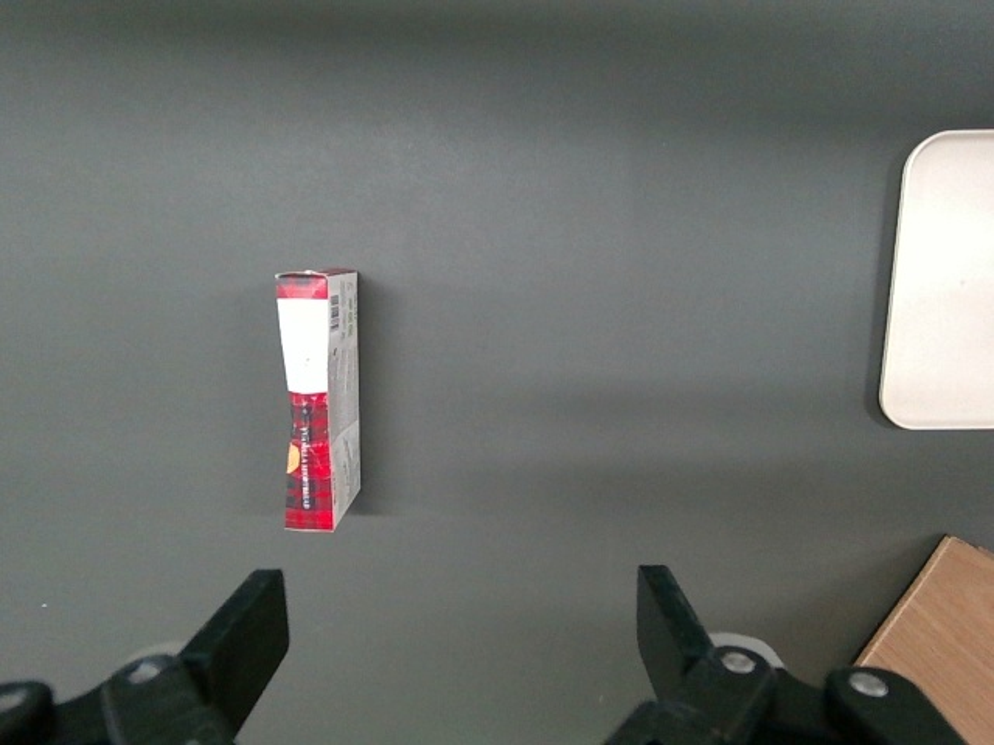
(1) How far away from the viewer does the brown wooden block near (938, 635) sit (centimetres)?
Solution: Approximately 54.6 cm
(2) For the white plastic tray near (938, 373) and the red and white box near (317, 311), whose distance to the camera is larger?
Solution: The white plastic tray
